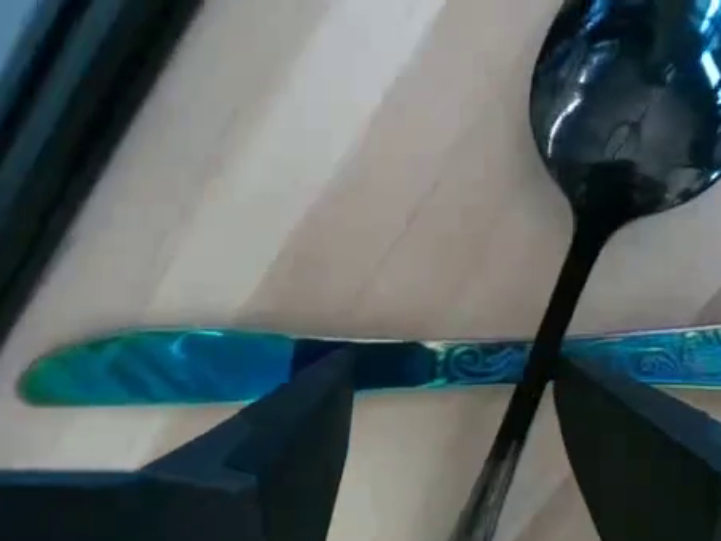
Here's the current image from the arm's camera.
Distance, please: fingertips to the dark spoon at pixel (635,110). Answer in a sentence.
That's about 6.9 cm.
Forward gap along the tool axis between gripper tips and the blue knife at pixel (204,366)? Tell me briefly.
2.2 cm in the pointing direction.
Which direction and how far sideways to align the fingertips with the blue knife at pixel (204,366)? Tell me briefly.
Probably 6.1 cm left.
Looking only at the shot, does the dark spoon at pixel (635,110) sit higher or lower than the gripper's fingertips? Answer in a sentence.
In the shot, the dark spoon at pixel (635,110) appears higher than the gripper's fingertips.
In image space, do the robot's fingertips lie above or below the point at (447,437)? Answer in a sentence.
The robot's fingertips appear above the point at (447,437) in the shot.
